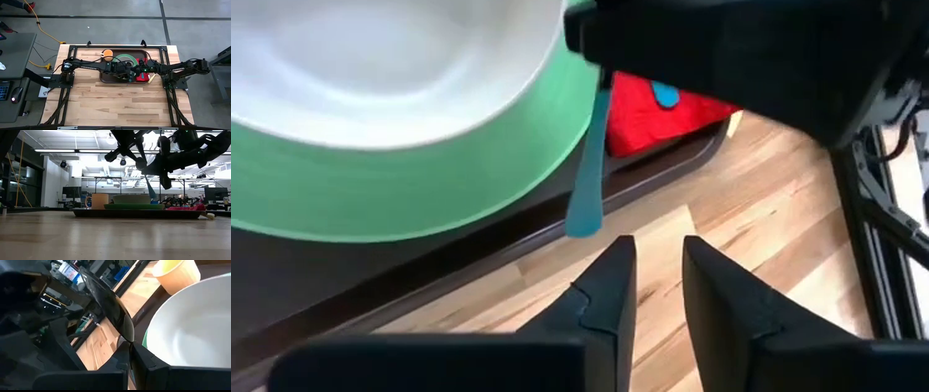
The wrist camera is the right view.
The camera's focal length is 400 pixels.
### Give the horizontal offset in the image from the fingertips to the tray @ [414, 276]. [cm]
Left: 12.7 cm.

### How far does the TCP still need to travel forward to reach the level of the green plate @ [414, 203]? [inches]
3.7 in.

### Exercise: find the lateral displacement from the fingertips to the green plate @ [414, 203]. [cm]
Left: 12.0 cm.

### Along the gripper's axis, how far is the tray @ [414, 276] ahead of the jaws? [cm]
9.2 cm.

